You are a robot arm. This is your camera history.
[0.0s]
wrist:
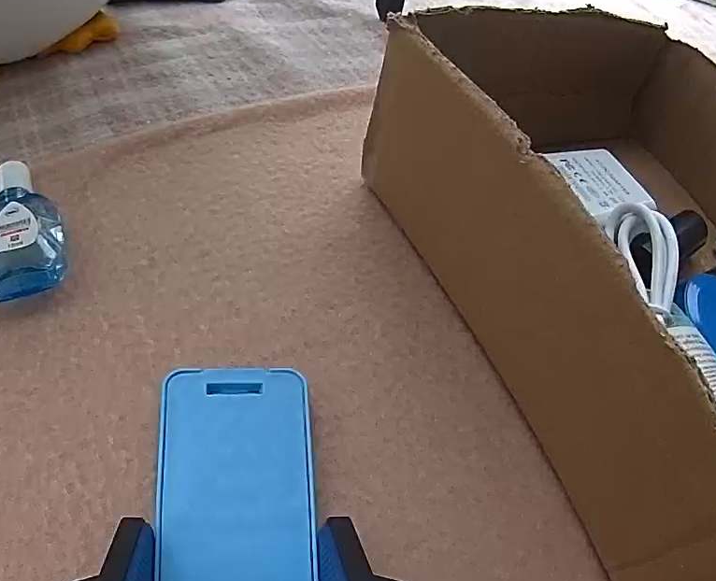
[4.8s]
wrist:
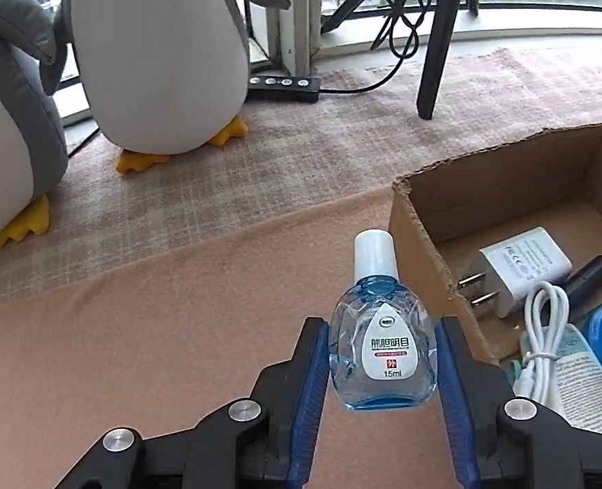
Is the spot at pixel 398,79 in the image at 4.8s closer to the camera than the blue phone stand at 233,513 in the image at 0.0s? No.
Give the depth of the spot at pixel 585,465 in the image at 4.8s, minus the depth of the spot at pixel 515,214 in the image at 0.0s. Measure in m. -0.068 m.
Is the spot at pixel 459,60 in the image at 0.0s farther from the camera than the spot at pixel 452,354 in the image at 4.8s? Yes.
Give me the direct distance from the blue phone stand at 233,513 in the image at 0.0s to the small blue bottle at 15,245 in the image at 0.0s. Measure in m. 0.090 m.
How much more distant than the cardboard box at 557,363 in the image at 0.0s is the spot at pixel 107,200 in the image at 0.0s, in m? 0.039 m.
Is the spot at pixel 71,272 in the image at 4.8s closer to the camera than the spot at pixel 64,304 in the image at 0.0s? No.
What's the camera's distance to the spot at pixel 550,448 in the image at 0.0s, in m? 0.139 m.
